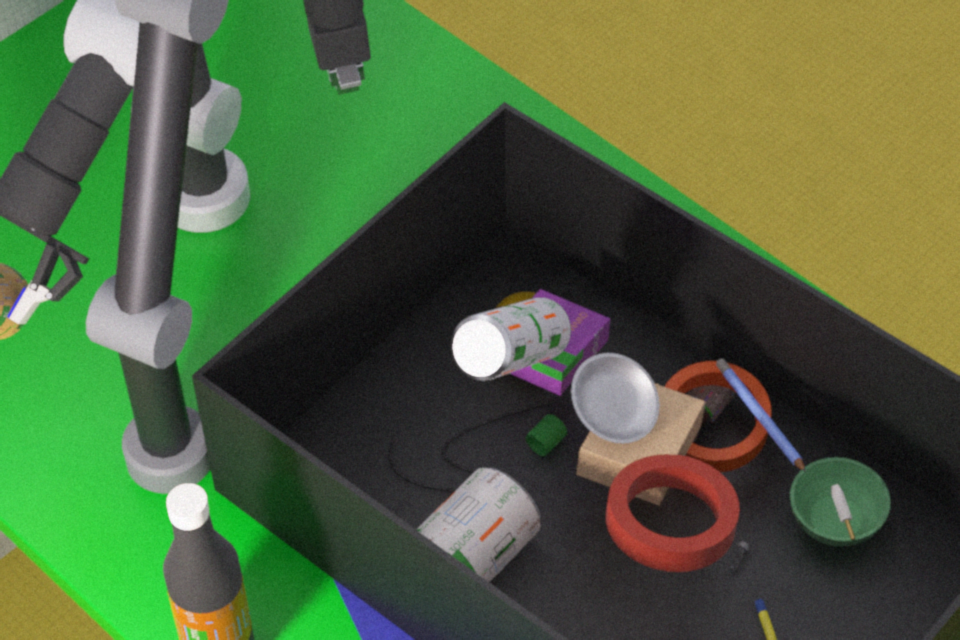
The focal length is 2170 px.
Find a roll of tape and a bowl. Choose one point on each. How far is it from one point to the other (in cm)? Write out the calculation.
Roll of tape: at (664, 547), depth ≈ 170.5 cm
Bowl: at (615, 398), depth ≈ 183.6 cm
Difference in the image plane ≈ 11.6 cm
Depth difference = 183.6 - 170.5 = 13.1 cm
Straight-line distance = sqrt(difference in the image plane^2 + depth difference^2) = sqrt(11.6^2 + 13.1^2) = 17.5 cm
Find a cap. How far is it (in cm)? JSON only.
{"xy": [546, 435], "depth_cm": 191.1}
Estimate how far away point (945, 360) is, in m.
2.985
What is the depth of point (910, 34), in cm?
337.4
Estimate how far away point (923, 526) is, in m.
1.875
